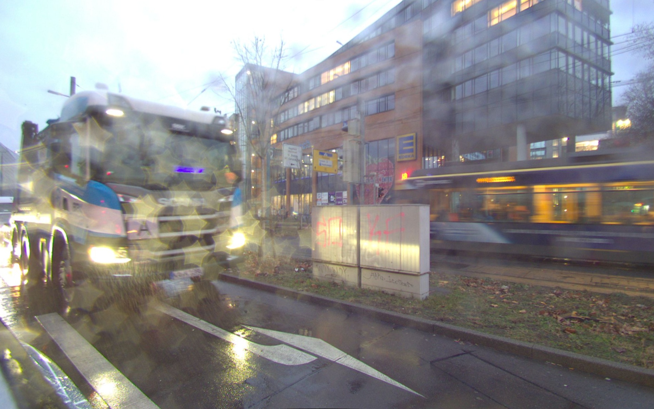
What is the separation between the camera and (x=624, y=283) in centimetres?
937

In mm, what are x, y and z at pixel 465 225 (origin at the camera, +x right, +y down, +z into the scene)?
(5108, 754, 12076)

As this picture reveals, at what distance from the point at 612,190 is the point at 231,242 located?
34.5 feet

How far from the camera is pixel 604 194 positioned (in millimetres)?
9712

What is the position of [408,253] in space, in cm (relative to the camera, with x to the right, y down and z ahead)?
(137, 77, 534)

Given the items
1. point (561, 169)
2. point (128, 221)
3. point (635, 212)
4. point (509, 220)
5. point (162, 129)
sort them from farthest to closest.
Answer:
point (509, 220), point (561, 169), point (635, 212), point (162, 129), point (128, 221)

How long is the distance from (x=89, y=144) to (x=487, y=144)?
149ft

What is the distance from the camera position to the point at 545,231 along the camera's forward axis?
10569 millimetres

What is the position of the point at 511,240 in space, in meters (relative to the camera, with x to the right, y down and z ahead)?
(6.23, 1.20, 11.15)

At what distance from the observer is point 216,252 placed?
5714mm

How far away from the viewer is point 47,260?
230 inches

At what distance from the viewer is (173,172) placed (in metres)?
5.38

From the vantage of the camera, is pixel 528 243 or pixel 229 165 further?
pixel 528 243

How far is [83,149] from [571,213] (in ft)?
39.6

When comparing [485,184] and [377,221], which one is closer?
[377,221]

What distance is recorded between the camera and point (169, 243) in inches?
199

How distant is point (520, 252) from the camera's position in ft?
36.1

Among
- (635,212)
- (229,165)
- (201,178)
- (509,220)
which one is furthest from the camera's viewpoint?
(509,220)

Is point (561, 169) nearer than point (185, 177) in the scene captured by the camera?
No

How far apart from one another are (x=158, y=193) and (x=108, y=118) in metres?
1.18

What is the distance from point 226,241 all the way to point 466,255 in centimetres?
955

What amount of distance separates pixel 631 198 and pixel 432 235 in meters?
7.80

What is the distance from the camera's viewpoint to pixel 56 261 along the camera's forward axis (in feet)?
18.8
